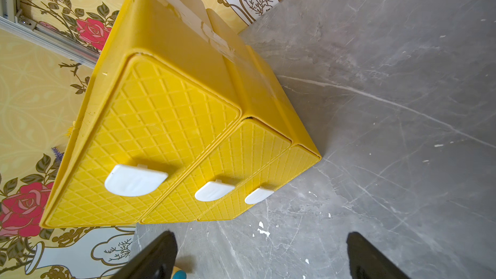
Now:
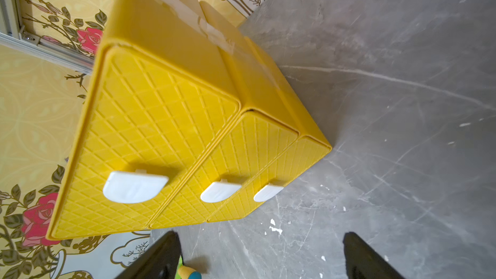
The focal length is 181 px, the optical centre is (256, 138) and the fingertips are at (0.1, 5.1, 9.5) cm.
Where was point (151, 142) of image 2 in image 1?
[156, 140]
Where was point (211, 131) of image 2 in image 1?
[212, 133]
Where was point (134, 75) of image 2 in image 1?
[151, 79]
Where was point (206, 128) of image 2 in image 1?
[208, 131]
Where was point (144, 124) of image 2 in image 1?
[152, 124]
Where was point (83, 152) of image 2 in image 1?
[92, 145]
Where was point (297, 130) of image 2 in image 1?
[290, 138]
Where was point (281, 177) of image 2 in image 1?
[272, 181]
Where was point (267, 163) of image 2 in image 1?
[260, 167]
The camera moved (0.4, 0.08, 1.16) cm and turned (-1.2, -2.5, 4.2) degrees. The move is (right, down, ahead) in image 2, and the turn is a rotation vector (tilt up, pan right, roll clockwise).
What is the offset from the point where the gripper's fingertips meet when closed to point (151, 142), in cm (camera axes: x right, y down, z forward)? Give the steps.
Same point in image 1: (156, 140)
Lens distortion: small
Corrected for the turn = (156, 140) rotated by (1.2, 2.5, -4.2) degrees = (166, 143)
Parallax in x = 166 − 151 = 15 px
Pixels from centre = 166 − 256 = -90 px
Depth = (focal length × move right − pixels from centre × move ahead) ÷ parallax = (181 × 0.4 − (-90) × 1.16) ÷ 15 = (72.4 − (-104.4)) ÷ 15 = 176.8 ÷ 15 = 11.8 cm
Right of the camera = (x − centre x) × depth ÷ focal length = (151 − 256) × 11.8 ÷ 181 = -6.8 cm
Down from the camera = (y − centre y) × depth ÷ focal length = (142 − 138) × 11.8 ÷ 181 = 0.3 cm
From the fingertips = (right, down, depth) − fingertips = (-6.8, 0.3, 11.8) − (0.1, 5.1, 9.5) = (-6.9, -4.8, 2.3) cm
If I closed now, would that point be between the fingertips? no
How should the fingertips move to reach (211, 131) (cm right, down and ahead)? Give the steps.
Same point in image 1: (212, 133)
Lens distortion: small
Corrected for the turn = (212, 133) rotated by (1.2, 2.5, -4.2) degrees = (220, 132)
Parallax in x = 220 − 211 = 9 px, too small to triangulate
Estimated depth ≈ 12.6 cm
Right of the camera = (x − centre x) × depth ÷ focal length = (211 − 256) × 12.6 ÷ 181 = -3.1 cm
Down from the camera = (y − centre y) × depth ÷ focal length = (131 − 138) × 12.6 ÷ 181 = -0.5 cm
From the fingertips = (right, down, depth) − fingertips = (-3.1, -0.5, 12.6) − (0.1, 5.1, 9.5) = (-3.2, -5.6, 3.1) cm
If I closed now, would that point be between the fingertips? no
